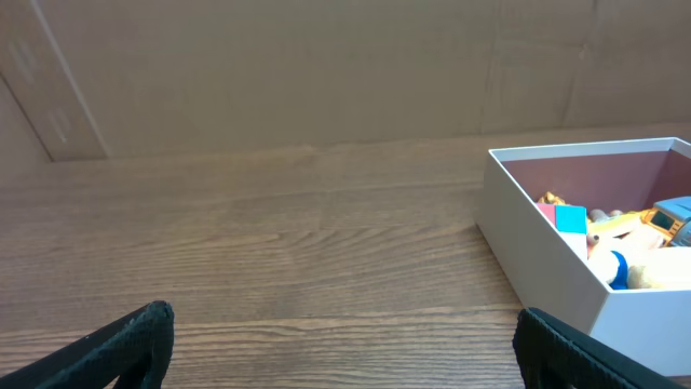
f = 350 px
Query: gripper to the toy truck: go left or go right?
A. left
B. right
Result: B
Query: Is the toy truck still farther away than 36 centimetres along the line the tool tip is pointing?
A. Yes
B. No
Result: B
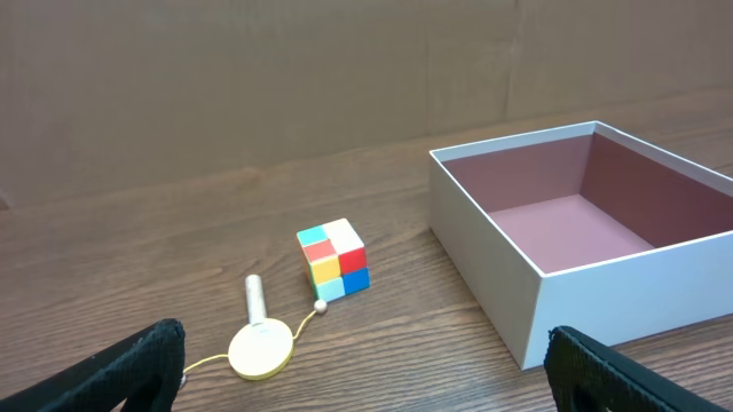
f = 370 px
Query: gripper to the colour cube: go left or go right?
A. right
B. left
Result: B
Query: Is the colour cube still farther away than 9.5 centimetres along the line the tool tip is pointing?
A. Yes
B. No
Result: A
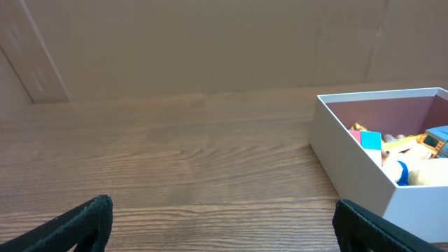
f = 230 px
Query: gripper to the toy truck: go left or go right?
A. left
B. right
Result: B
Query: Is the toy truck still farther away than 30 centimetres along the line the tool tip is pointing?
A. Yes
B. No
Result: B
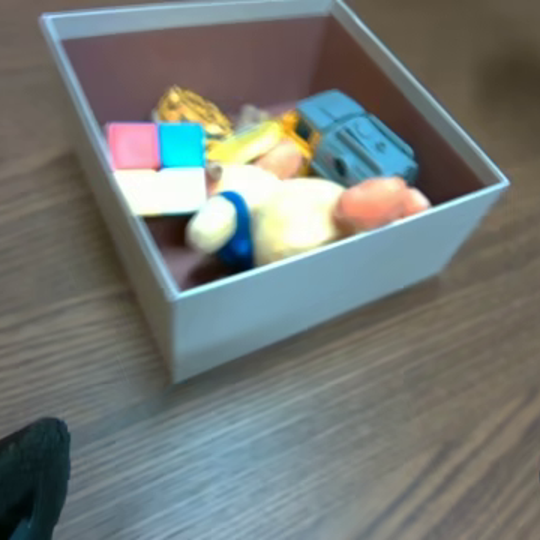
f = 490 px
Query: gripper to the colourful puzzle cube at pixel (132, 135): go left or go right?
A. right
B. left
Result: B
Query: Is the colourful puzzle cube at pixel (132, 135) still farther away than 8 centimetres along the line the tool tip is pointing?
A. Yes
B. No
Result: A
